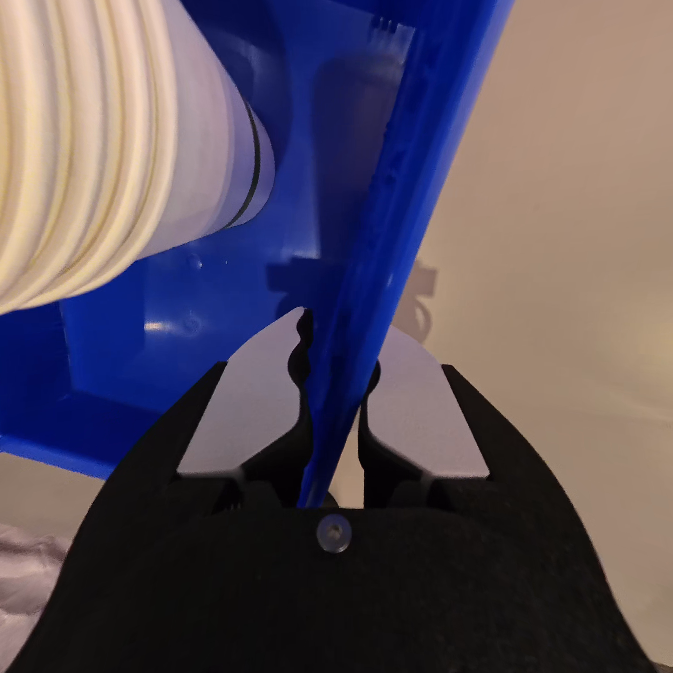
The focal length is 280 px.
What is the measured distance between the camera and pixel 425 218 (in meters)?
0.070

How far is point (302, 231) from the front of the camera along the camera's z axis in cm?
16.1

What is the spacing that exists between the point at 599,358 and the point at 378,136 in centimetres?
18.3

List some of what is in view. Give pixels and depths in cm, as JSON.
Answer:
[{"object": "bin wall", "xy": [419, 182], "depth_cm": 6.8}]

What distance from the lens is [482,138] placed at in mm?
136

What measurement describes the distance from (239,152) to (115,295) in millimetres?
146

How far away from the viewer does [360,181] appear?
0.486 ft

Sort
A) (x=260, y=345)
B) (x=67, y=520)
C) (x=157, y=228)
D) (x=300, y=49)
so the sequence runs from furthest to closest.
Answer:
1. (x=67, y=520)
2. (x=300, y=49)
3. (x=260, y=345)
4. (x=157, y=228)

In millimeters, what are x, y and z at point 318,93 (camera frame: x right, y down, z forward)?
(-9, -117, 136)

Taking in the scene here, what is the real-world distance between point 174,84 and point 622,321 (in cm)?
22.9

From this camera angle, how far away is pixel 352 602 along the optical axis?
0.135ft

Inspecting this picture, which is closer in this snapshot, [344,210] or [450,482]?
[450,482]

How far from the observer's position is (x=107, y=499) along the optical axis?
5.6 cm

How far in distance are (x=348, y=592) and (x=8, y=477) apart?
0.404 meters

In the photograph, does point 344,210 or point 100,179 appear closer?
point 100,179

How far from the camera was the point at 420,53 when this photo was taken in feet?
0.336

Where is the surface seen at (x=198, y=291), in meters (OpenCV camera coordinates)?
(-0.089, -0.029, 0.182)

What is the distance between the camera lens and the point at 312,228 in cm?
16.0
